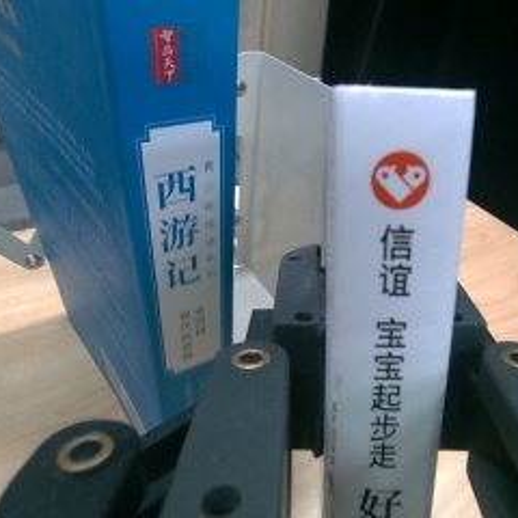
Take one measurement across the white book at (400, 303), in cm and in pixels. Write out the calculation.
Physical span ≈ 1.8 cm
Endpoints: (328, 300), (451, 306)
Apparent span = √((451 − 328)² + (306 − 300)²) = 123 px
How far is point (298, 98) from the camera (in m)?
0.268
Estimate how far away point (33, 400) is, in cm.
26.8
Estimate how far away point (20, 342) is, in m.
0.299
